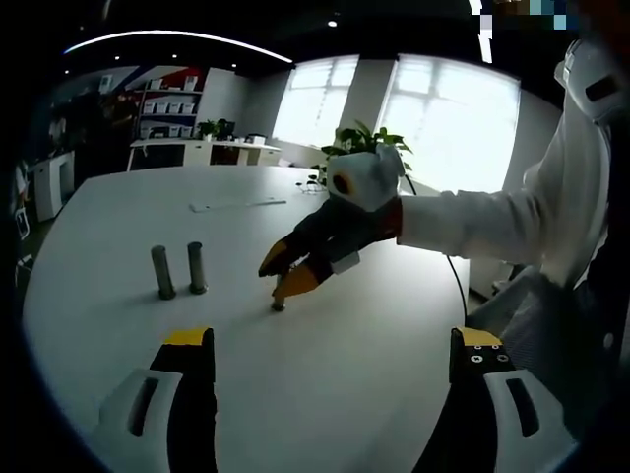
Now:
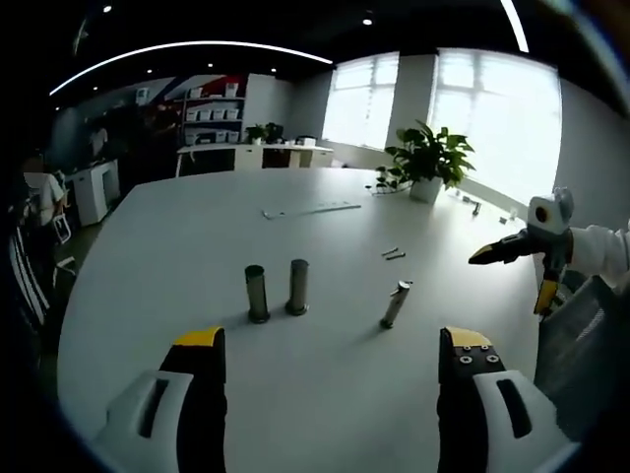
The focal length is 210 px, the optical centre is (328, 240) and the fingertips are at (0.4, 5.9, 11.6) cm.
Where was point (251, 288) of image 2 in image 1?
[158, 268]
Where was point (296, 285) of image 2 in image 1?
[194, 266]
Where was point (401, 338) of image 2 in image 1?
[290, 320]
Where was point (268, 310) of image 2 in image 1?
[174, 289]
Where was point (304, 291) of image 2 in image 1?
[201, 271]
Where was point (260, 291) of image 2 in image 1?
[164, 270]
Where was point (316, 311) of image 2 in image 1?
[215, 292]
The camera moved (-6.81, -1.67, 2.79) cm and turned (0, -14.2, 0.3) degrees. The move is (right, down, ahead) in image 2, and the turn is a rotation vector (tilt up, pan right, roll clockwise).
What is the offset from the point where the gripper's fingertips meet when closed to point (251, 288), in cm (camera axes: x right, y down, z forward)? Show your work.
Same point in image 1: (158, 268)
Lens distortion: too large to triangulate
Depth by eye ≈ 18.8 cm
Right of the camera ≈ -7.3 cm
Down from the camera ≈ 4.6 cm
From the fingertips = (right, down, depth) − fingertips = (-7.3, 4.6, 18.8) − (0.4, 5.9, 11.6) = (-7.7, -1.3, 7.2) cm
Between the fingers? no
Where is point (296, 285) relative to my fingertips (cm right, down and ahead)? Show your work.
Same point in image 1: (194, 266)
Lens distortion: too large to triangulate
Depth by eye ≈ 21.0 cm
Right of the camera = (x − centre x) × depth ÷ focal length = (296 − 328) × 21.0 ÷ 210 = -3.2 cm
Down from the camera = (y − centre y) × depth ÷ focal length = (285 − 240) × 21.0 ÷ 210 = 4.5 cm
From the fingertips = (right, down, depth) − fingertips = (-3.2, 4.5, 21.0) − (0.4, 5.9, 11.6) = (-3.6, -1.4, 9.4) cm
Between the fingers? no
